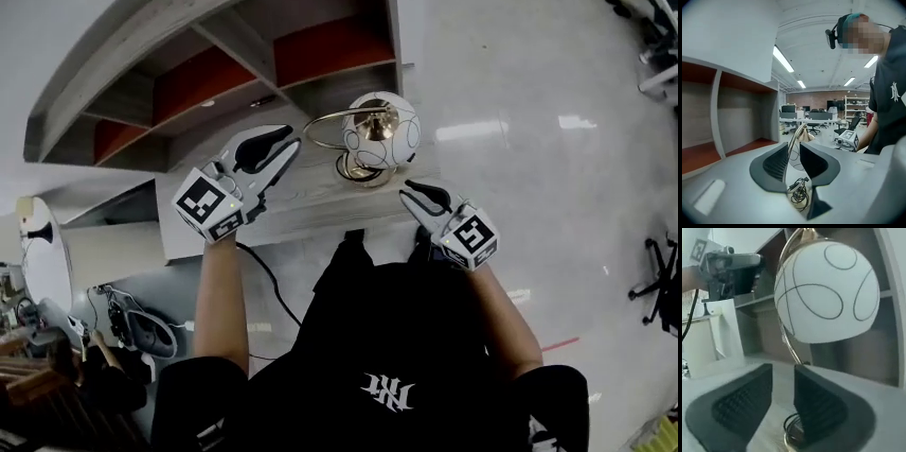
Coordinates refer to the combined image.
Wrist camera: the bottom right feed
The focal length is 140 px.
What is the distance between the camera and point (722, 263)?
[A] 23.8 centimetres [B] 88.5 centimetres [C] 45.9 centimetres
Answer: A
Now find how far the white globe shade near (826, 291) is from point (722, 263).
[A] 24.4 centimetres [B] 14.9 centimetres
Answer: A
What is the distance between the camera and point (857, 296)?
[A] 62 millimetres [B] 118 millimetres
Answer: B
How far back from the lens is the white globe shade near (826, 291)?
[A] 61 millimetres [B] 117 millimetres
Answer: B
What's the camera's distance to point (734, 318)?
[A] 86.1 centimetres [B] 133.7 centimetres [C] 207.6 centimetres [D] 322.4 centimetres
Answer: B
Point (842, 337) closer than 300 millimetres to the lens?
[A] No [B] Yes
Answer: B
